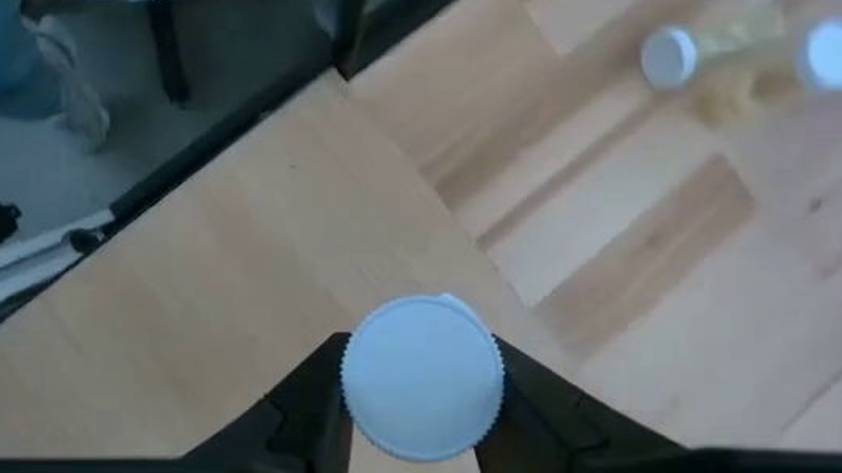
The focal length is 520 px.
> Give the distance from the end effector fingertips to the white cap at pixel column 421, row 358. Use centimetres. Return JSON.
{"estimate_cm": 2.6}
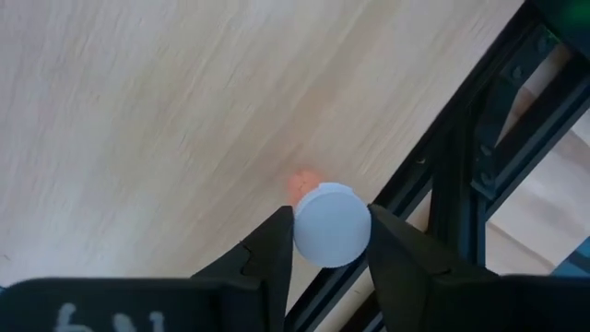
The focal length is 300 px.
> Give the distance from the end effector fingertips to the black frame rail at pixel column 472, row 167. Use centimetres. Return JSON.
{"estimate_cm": 9.9}
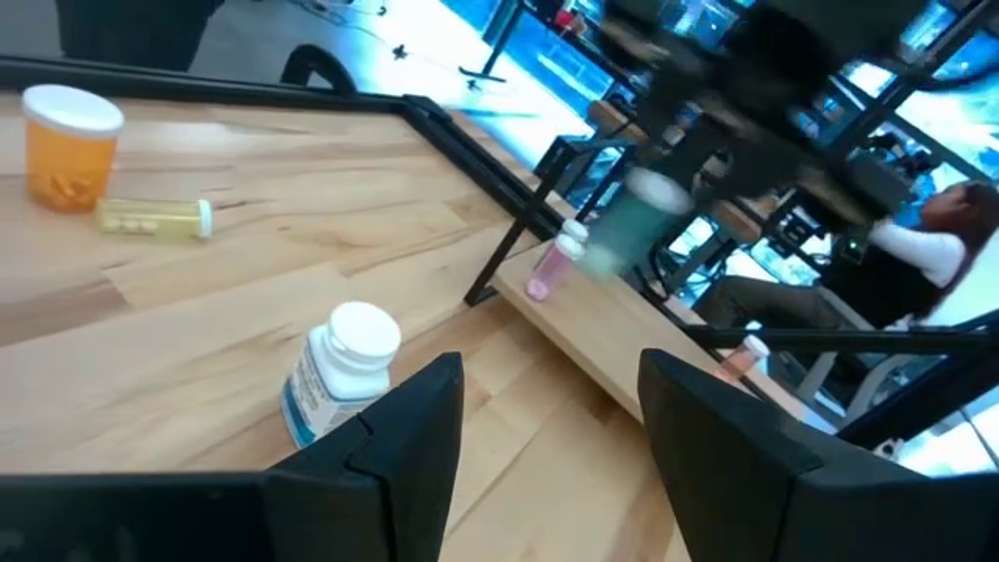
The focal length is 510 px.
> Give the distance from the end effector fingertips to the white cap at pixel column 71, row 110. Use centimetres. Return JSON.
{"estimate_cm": 34.3}
